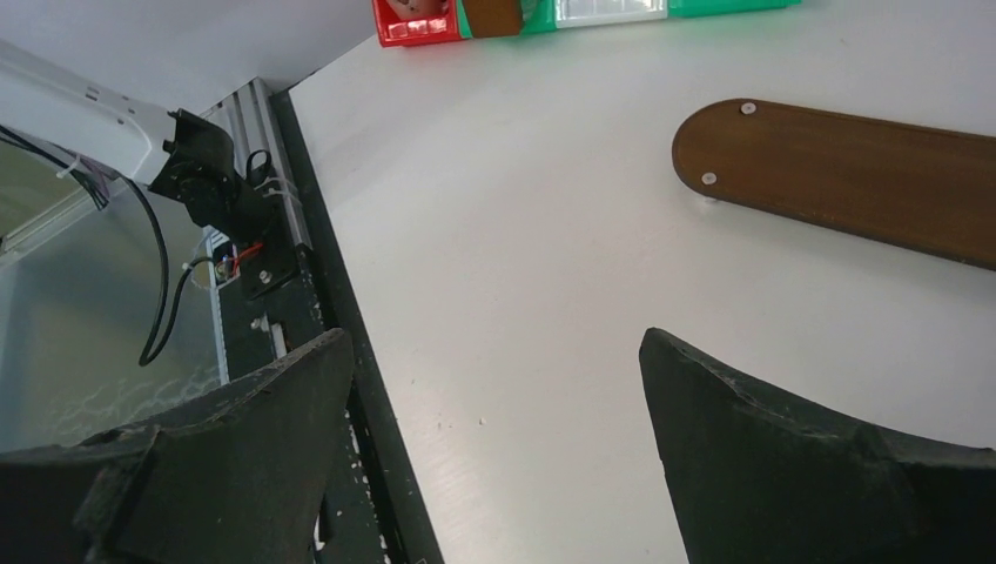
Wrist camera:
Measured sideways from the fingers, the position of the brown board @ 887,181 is 28 centimetres to the right.
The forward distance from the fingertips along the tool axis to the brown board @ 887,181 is 21 centimetres.
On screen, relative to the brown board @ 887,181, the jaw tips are lower.
